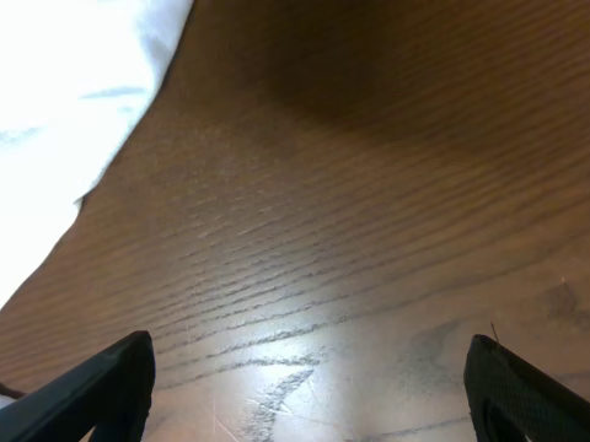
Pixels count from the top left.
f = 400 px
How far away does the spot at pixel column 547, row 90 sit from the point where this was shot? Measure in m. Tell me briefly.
It's 0.17 m away.
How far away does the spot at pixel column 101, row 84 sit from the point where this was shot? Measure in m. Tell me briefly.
It's 0.19 m away.
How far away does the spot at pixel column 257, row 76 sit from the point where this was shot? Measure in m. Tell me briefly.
It's 0.18 m away.
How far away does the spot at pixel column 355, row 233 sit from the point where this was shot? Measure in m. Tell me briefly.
It's 0.19 m away.
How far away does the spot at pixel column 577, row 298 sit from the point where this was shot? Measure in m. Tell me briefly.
It's 0.19 m away.
